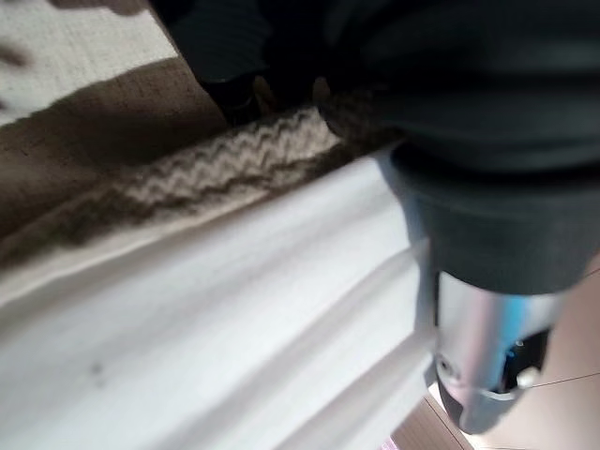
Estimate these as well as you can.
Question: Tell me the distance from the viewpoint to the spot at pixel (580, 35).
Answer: around 2.1 inches

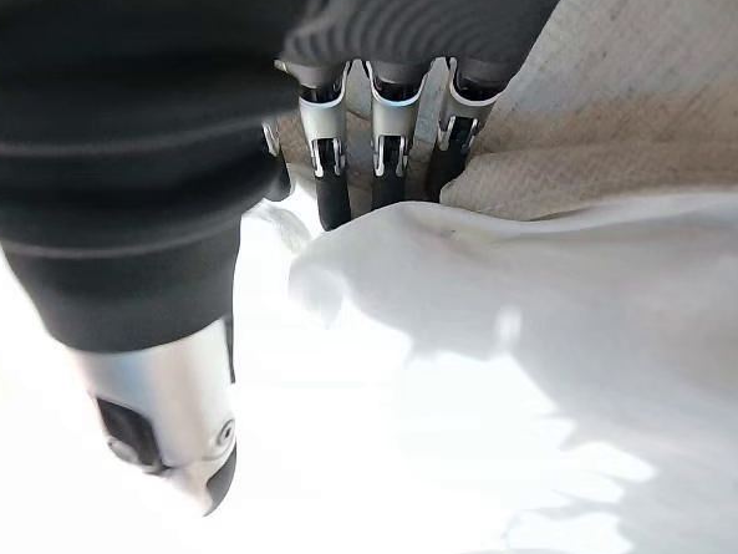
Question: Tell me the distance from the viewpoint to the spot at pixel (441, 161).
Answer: around 5.1 inches

